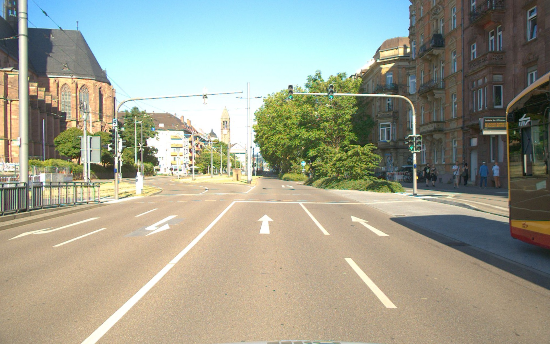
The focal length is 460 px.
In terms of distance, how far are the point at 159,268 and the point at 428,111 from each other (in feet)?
140

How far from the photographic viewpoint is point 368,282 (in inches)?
255

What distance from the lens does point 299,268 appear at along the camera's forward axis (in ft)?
24.1

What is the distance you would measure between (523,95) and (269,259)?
18.4ft

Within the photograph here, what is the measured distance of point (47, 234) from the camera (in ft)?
39.5

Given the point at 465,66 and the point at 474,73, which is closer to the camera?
the point at 474,73

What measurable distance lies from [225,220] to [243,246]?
175 inches

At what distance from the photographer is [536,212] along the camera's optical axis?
861cm

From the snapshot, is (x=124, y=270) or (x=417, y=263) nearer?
(x=124, y=270)

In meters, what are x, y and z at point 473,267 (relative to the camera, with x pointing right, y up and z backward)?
(3.17, -1.53, -7.56)

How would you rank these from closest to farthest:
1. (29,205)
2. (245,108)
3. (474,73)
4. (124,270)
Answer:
(124,270)
(29,205)
(474,73)
(245,108)

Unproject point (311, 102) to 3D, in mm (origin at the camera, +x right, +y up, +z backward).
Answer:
(4609, 9088, -66431)

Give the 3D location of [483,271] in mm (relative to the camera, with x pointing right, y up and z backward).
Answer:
(3197, -1531, -7254)

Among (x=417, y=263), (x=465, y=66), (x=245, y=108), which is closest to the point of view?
(x=417, y=263)

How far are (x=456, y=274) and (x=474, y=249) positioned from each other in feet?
8.53

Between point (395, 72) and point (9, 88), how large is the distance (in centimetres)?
5709

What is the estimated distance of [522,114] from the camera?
8.92 m

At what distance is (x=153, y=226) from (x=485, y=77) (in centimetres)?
2670

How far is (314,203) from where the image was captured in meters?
20.9

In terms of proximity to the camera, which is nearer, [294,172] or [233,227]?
[233,227]

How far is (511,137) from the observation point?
9.35 meters

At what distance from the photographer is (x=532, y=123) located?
8.60 m

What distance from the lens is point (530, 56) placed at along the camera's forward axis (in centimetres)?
2836
